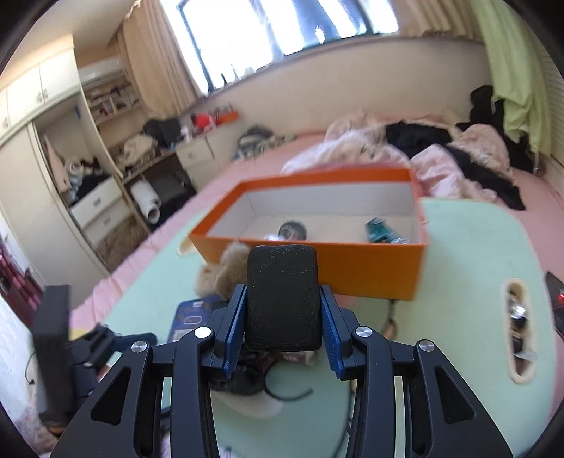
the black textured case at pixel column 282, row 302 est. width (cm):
3.4
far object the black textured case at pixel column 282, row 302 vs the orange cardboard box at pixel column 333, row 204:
orange cardboard box
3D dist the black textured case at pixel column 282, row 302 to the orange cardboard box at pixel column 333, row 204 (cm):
19.8
